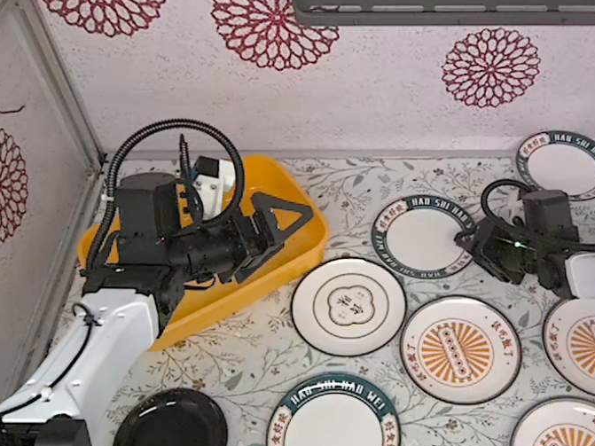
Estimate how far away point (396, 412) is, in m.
0.915
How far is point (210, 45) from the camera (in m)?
1.109
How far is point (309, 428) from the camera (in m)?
0.902
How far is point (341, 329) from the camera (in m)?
0.999
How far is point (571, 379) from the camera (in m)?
0.942
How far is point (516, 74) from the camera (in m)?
1.168
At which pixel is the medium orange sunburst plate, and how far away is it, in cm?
(462, 350), 97.7 cm
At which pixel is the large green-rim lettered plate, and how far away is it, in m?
(332, 438), 0.893 m
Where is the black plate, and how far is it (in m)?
(172, 440), 0.883 m
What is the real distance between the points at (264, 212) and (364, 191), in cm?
45.8
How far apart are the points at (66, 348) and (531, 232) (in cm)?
60.5
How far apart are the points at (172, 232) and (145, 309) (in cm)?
11.9
